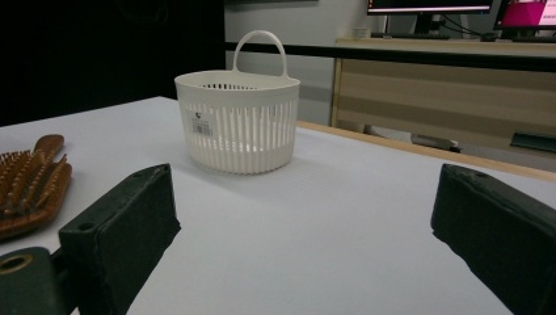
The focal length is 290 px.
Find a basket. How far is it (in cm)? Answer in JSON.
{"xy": [238, 105], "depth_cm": 29.6}
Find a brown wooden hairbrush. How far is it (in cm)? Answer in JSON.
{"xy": [36, 177], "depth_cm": 26.4}
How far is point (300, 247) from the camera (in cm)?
22.5
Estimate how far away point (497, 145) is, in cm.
122.3
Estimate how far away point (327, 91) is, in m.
1.539
